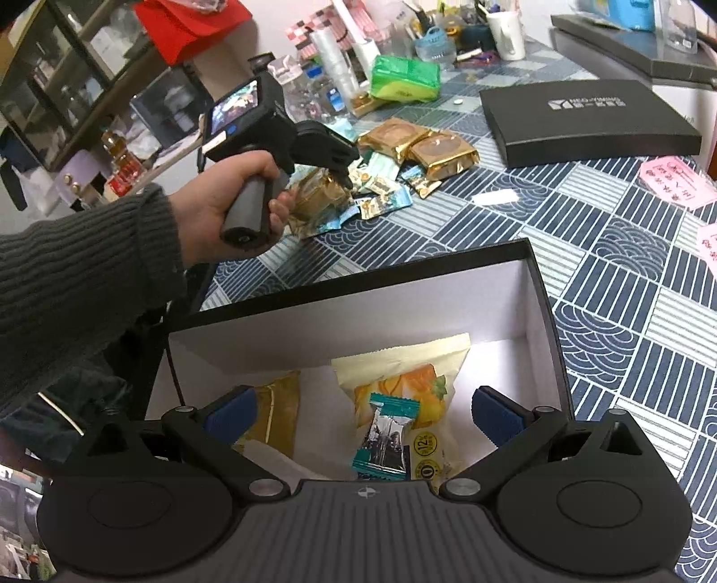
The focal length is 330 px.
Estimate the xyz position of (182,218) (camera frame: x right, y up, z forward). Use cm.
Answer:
(-12.6, 6.2, 19.9)

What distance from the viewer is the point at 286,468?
0.719ft

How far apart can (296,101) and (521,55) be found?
21.06 inches

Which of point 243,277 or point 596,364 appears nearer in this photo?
point 596,364

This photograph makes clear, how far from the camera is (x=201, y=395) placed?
300 mm

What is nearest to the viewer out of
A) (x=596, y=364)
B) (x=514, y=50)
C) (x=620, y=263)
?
(x=596, y=364)

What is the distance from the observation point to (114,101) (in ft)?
2.778

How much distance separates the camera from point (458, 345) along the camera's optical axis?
0.232 m

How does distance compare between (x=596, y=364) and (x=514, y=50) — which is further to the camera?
(x=514, y=50)

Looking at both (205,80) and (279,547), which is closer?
(279,547)

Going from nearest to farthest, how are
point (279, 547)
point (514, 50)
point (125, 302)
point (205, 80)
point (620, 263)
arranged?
1. point (279, 547)
2. point (125, 302)
3. point (620, 263)
4. point (514, 50)
5. point (205, 80)

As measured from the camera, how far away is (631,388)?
0.190 metres

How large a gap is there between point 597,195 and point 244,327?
0.382m

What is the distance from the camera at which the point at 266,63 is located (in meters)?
0.703

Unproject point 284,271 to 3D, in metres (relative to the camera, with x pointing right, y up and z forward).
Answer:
(-0.104, 0.049, 0.420)

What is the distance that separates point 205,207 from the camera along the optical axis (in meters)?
0.213

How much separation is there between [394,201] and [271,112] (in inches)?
7.62

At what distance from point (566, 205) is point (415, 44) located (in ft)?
2.183

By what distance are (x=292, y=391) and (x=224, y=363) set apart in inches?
3.09

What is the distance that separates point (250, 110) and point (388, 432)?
0.925 ft

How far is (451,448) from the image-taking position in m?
0.183

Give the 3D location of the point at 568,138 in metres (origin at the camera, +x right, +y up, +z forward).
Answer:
(0.243, 0.204, 0.310)

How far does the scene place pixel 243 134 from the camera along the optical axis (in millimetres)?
251
